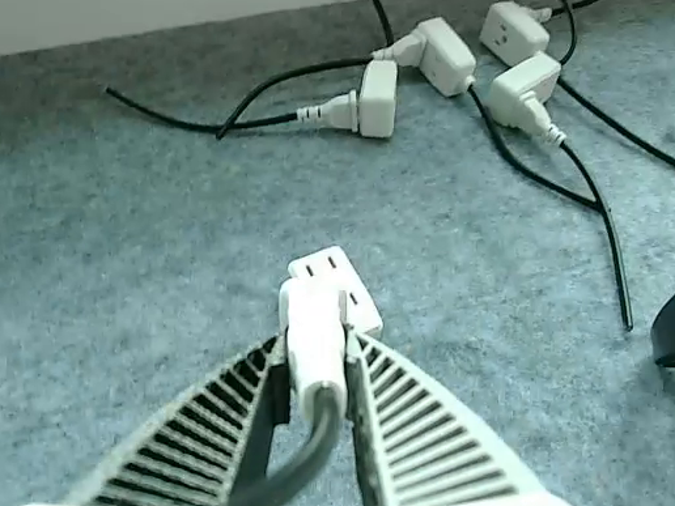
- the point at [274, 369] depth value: 117 millimeters
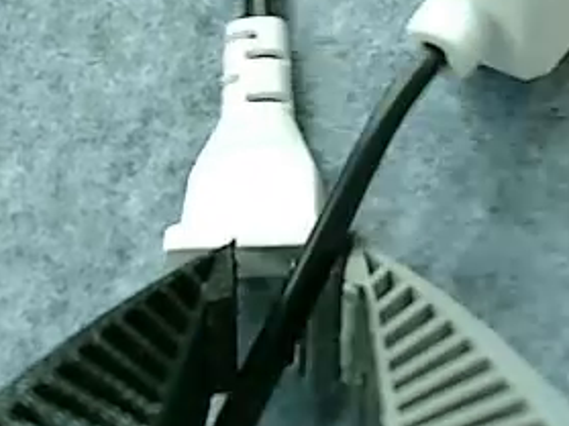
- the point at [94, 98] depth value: 145 millimeters
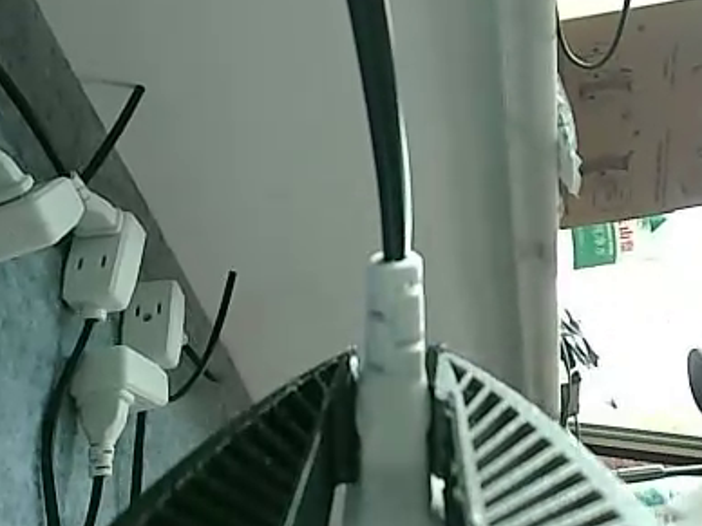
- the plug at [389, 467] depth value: 121 millimeters
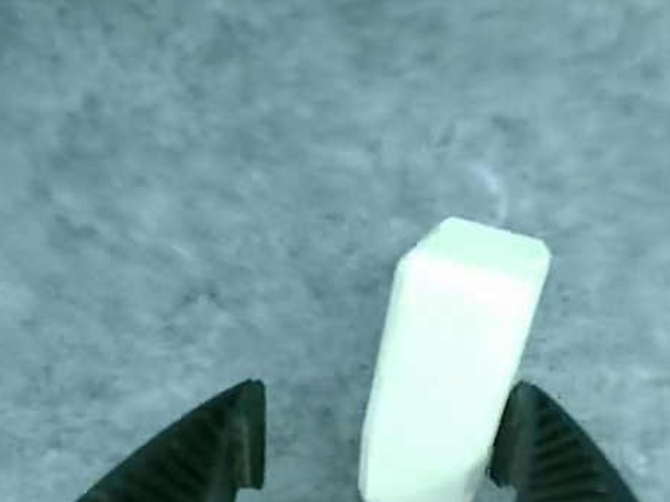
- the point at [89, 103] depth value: 120 millimeters
